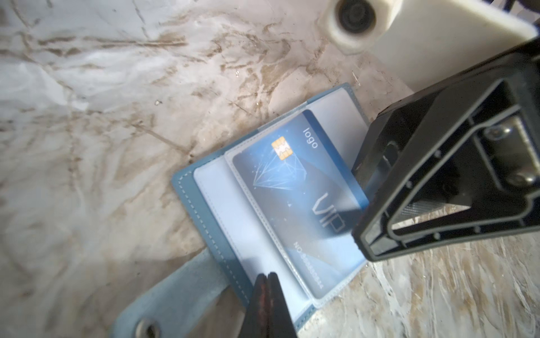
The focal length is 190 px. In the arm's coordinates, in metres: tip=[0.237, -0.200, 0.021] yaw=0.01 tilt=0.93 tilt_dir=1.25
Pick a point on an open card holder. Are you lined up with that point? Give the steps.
Open card holder: pixel (204, 225)
Spot straight below the gripper: (254, 285)
Error right in the image ≈ -0.031 m
Error up in the image ≈ 0.028 m
Image right, in the arm's axes = (cos(yaw), sin(yaw)) = (cos(0.01), sin(0.01)) = (1.000, 0.010)
Image up, in the arm's axes = (-sin(yaw), cos(yaw)) = (-0.010, 1.000)
Move = error right * image right + error up * image up = -0.031 * (1.000, 0.010) + 0.028 * (-0.010, 1.000) = (-0.031, 0.028) m
Goal = tip + move = (0.237, -0.200) + (-0.031, 0.028) = (0.206, -0.172) m
Length of the move = sqrt((-0.031)^2 + 0.028^2) = 0.042 m
Lined up (within 0.02 m)? 0.042 >= 0.02, so no
